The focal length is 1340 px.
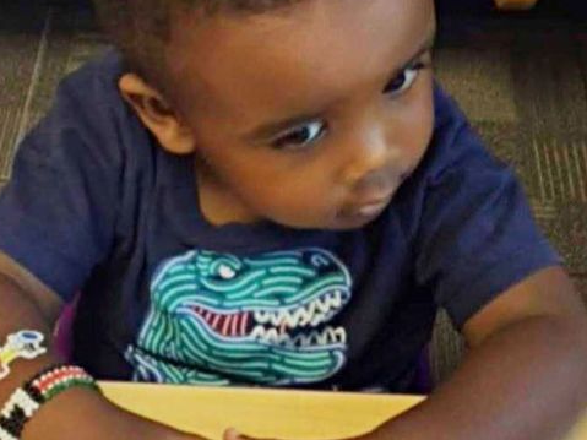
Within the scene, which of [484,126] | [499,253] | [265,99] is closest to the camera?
[265,99]

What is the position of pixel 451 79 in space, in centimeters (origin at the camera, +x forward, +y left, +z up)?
(177, -21, 19)

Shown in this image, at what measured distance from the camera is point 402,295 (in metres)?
0.80

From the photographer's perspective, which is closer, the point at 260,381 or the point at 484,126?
the point at 260,381

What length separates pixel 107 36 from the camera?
68cm

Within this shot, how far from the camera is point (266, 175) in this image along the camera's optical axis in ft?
2.09

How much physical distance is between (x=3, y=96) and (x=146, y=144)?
1.03 metres

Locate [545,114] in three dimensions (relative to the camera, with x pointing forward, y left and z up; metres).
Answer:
(1.73, -0.33, 0.14)

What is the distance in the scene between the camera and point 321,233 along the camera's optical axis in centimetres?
76

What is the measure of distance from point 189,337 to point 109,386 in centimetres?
16

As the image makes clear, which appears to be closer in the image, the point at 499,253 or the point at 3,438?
the point at 3,438

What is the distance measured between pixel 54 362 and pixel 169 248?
138mm

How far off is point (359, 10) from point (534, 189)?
1.09 m

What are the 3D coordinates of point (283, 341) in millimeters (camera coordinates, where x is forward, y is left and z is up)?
(789, 6, -71)

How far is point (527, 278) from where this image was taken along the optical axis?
0.70 m

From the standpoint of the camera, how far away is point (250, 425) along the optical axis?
615 millimetres

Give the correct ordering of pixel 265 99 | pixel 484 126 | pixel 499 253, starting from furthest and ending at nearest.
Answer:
pixel 484 126 > pixel 499 253 > pixel 265 99

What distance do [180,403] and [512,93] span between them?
121 cm

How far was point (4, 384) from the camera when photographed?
0.62m

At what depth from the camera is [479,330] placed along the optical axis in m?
0.70

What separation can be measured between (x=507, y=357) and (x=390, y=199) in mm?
101

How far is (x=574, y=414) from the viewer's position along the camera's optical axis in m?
0.63

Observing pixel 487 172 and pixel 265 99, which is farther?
pixel 487 172
